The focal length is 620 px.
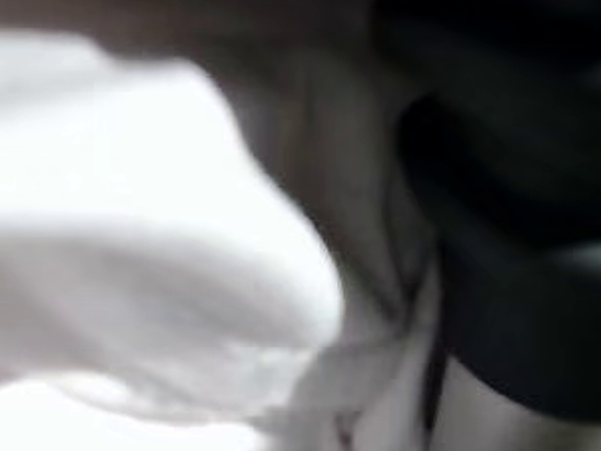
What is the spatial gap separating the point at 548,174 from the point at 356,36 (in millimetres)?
28

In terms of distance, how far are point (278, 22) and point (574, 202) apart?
0.130 ft

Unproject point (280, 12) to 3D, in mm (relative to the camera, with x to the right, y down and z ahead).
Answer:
(-3, -24, 81)

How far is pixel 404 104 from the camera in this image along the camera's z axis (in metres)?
0.080

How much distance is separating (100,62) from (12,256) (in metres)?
0.022

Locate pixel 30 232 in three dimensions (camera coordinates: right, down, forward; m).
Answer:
(-0.026, 0.001, 0.061)

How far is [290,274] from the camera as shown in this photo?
0.069 meters

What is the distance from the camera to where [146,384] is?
6.9 cm

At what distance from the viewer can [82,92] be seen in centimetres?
6.5

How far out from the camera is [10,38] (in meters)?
0.068

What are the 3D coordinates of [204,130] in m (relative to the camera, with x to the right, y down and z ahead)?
(-0.010, -0.010, 0.069)

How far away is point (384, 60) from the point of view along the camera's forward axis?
0.255 ft

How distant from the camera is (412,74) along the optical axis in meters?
0.075

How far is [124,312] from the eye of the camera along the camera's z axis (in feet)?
0.222

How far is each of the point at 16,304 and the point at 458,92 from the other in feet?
0.169

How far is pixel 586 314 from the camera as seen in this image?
0.071 meters

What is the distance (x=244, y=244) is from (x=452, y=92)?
0.088ft

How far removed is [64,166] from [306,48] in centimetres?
3.4
